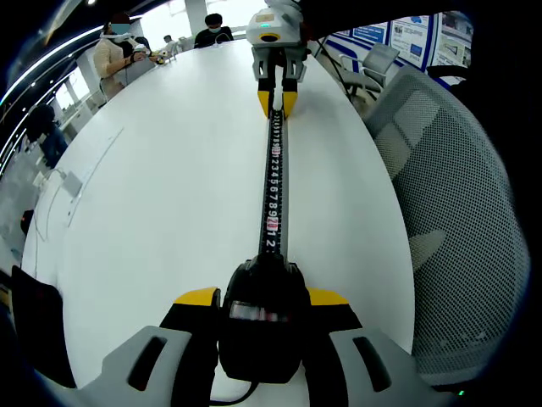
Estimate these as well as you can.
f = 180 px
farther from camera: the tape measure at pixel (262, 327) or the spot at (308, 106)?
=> spot at (308, 106)
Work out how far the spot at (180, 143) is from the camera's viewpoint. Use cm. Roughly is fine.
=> 27
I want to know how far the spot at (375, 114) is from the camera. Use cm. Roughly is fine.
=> 26
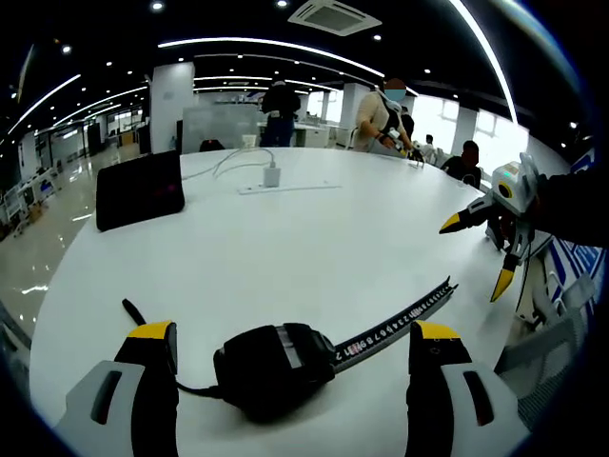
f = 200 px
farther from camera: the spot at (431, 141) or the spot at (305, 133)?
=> spot at (431, 141)
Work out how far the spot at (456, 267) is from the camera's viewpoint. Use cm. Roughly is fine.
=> 32
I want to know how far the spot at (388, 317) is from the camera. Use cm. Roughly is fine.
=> 22
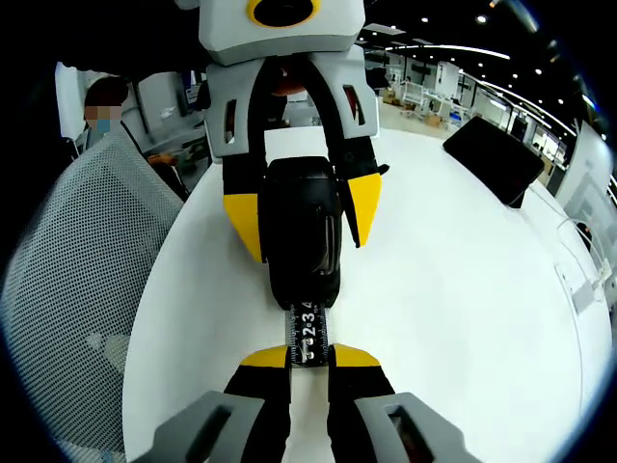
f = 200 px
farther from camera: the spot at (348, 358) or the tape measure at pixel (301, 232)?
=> tape measure at pixel (301, 232)
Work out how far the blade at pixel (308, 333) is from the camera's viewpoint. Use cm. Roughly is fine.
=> 12
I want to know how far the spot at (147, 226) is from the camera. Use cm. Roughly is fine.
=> 20
